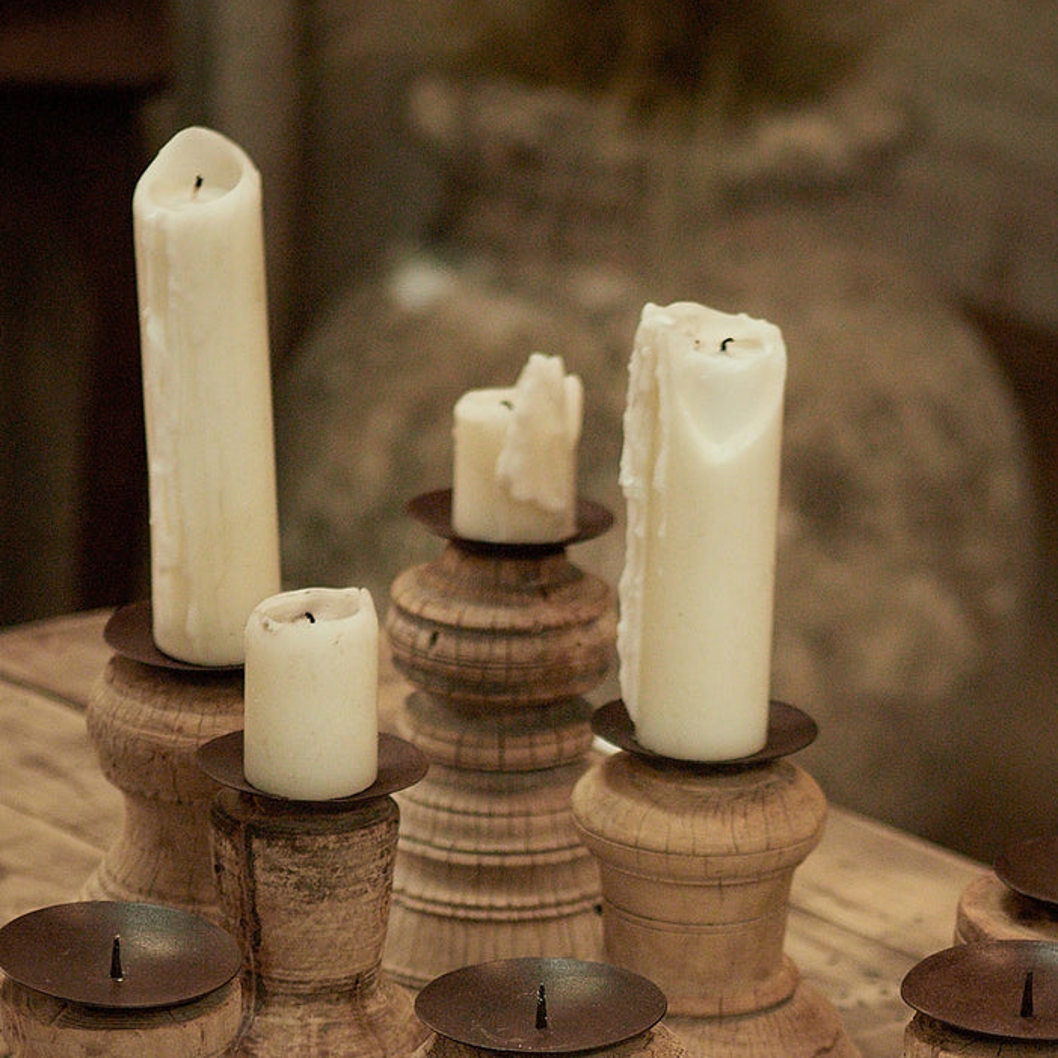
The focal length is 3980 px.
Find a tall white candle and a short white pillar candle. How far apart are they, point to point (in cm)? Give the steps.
Tall white candle: at (204, 394), depth ≈ 165.4 cm
Short white pillar candle: at (701, 530), depth ≈ 160.1 cm
Difference in the image plane ≈ 21.3 cm
Depth difference = 165.4 - 160.1 = 5.3 cm
Total distance = √(difference in the image plane² + depth difference²) = √(21.3² + 5.3²) = 21.9 cm
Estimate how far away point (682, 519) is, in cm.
160.0
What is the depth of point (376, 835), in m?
1.56
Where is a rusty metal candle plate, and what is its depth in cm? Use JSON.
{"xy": [1027, 992], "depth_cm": 144.8}
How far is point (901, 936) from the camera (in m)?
1.93
